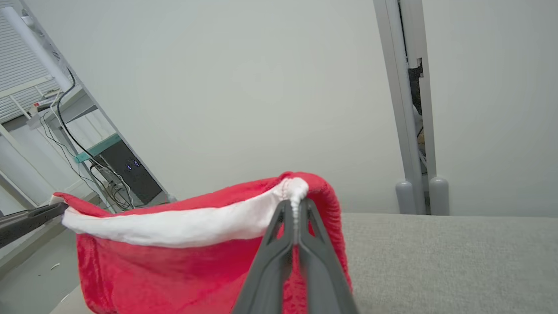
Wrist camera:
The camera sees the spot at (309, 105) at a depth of 59 centimeters.
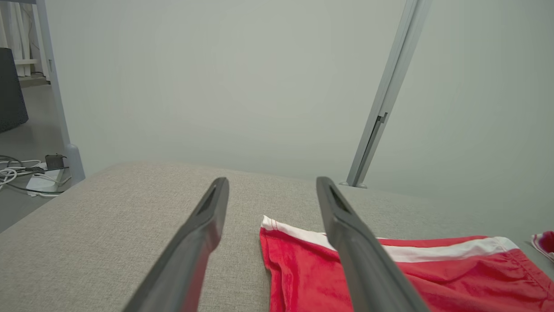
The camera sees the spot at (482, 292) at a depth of 22 centimeters.
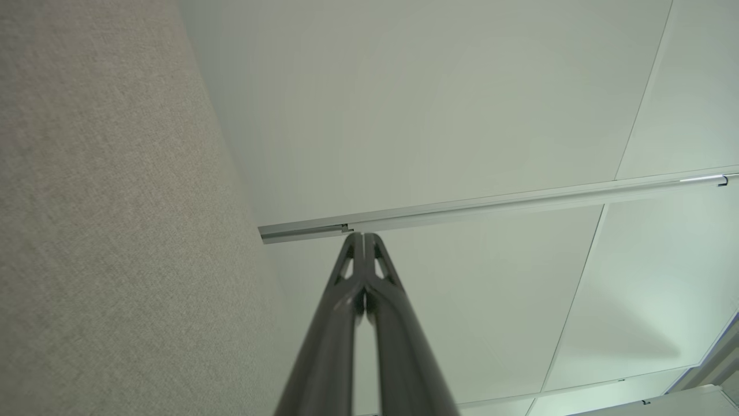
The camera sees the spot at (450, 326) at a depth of 107 centimeters.
